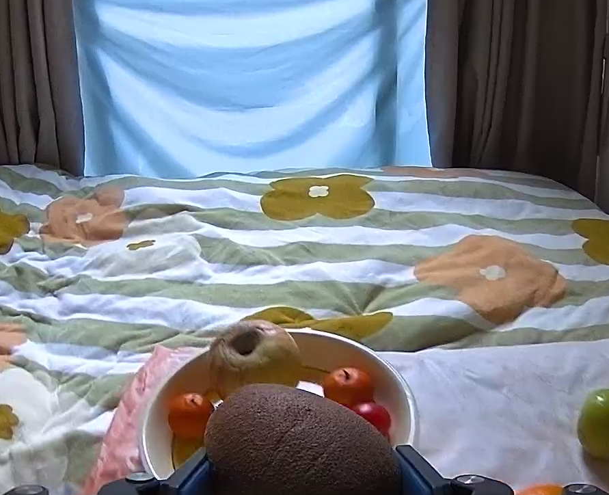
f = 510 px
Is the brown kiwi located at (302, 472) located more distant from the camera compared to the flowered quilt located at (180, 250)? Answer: Nope.
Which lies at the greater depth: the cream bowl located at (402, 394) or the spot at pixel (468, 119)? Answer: The spot at pixel (468, 119) sits farther back.
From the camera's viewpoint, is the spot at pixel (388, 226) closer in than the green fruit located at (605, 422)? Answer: Nope.
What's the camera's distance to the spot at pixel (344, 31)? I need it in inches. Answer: Looks like 59.8 inches.
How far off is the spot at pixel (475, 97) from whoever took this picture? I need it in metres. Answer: Maybe 1.482 metres.
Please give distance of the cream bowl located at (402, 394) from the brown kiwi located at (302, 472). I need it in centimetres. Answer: 26.8 centimetres or so.
